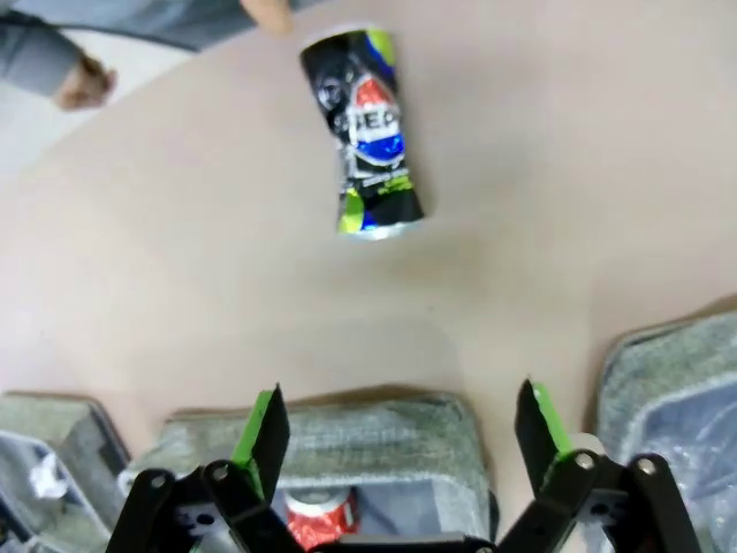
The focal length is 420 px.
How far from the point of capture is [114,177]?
29.0cm

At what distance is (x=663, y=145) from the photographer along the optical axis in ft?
0.673

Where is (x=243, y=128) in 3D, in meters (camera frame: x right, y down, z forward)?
(-0.080, -0.105, 0.258)

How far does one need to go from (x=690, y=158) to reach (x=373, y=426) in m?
0.270

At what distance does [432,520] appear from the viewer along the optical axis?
12.64 inches

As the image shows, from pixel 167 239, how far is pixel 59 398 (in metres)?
0.288

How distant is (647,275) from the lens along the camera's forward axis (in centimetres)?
23.2

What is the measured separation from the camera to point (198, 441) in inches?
11.63

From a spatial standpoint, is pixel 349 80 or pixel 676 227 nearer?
pixel 349 80

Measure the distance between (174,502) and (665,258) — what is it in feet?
0.941

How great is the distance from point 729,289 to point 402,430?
9.93 inches

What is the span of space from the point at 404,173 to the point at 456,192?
5.1 centimetres

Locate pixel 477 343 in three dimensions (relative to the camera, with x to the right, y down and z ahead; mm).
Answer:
(74, 37, 270)

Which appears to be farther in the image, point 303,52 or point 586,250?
point 586,250

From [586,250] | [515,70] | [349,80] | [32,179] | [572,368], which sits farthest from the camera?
[32,179]

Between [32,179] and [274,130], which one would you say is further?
[32,179]

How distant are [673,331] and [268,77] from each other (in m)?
0.315

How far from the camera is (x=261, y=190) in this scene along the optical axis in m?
0.269

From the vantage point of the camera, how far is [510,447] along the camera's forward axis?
0.288m

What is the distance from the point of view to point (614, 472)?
8.6 centimetres

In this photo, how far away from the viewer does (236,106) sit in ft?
0.834

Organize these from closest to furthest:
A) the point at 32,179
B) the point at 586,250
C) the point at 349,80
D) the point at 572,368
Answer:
the point at 349,80 < the point at 586,250 < the point at 572,368 < the point at 32,179

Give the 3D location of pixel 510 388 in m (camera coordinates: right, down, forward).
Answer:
(0.100, 0.070, 0.275)
